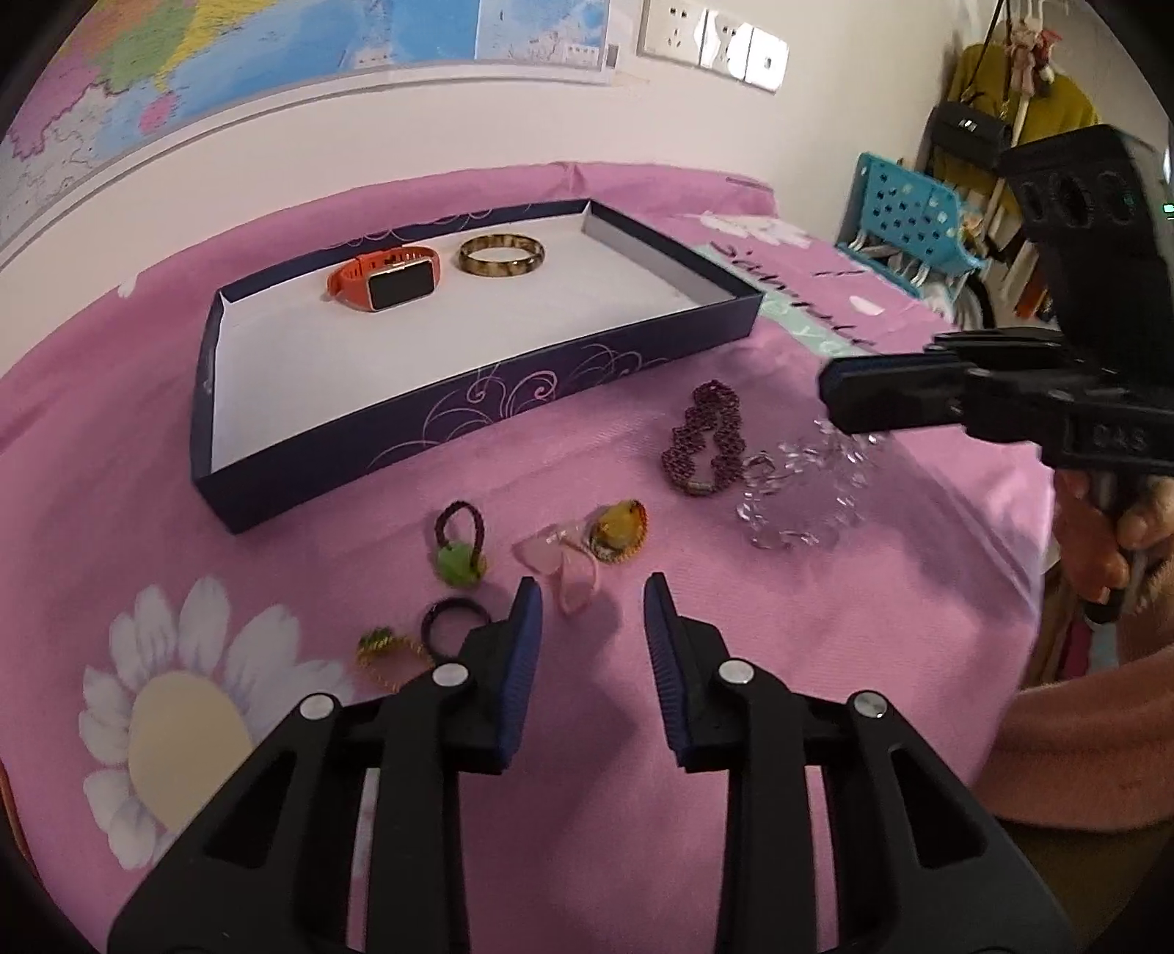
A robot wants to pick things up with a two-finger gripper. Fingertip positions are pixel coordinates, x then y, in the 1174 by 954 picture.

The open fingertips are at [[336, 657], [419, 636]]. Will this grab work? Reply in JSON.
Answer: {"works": false, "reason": "slips"}

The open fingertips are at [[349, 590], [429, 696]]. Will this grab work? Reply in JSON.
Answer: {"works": true}

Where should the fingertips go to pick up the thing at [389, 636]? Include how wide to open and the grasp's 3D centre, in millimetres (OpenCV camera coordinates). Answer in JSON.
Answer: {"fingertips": [[356, 611], [401, 684]], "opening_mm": 28, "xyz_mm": [-64, 52, 118]}

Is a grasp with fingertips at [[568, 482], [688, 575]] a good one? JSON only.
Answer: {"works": true}

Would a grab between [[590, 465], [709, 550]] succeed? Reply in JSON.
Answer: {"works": false, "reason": "slips"}

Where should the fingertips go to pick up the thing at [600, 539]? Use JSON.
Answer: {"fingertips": [[583, 500], [660, 566]]}

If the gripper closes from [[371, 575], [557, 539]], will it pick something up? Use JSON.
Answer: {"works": true}

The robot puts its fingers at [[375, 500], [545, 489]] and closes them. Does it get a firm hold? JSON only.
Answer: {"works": false, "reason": "slips"}

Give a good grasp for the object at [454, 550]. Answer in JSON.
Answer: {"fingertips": [[405, 549], [517, 534]]}

